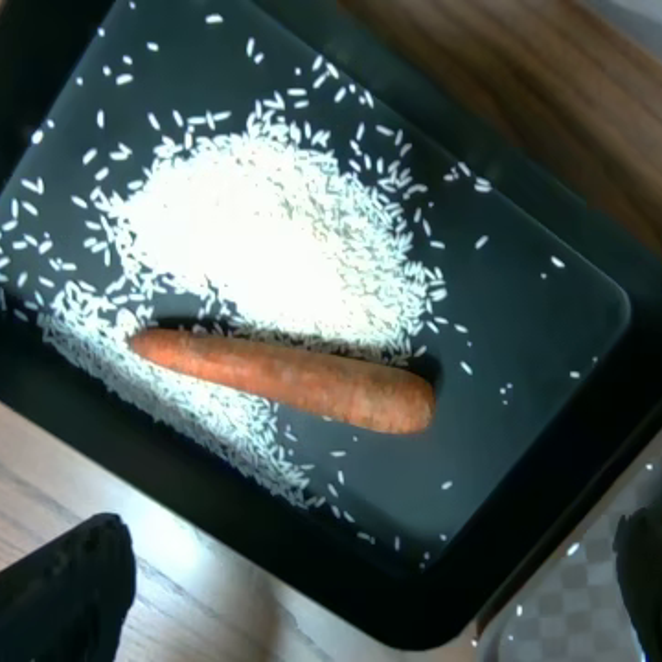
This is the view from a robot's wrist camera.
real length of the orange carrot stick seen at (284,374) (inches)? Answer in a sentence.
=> At its longest, the orange carrot stick seen at (284,374) measures roughly 4.9 inches.
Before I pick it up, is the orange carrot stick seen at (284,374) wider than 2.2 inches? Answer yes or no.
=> no
